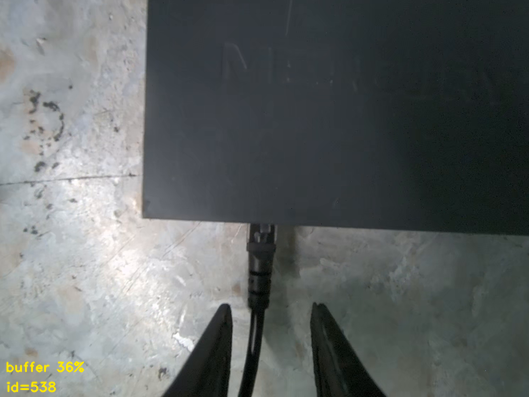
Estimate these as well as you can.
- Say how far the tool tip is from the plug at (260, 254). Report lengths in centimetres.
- about 2.5 cm
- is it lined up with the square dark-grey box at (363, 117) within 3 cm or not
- nope
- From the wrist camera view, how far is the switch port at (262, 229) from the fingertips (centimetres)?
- about 3.4 cm
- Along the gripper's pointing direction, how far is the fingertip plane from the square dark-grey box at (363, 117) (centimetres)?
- about 2.3 cm
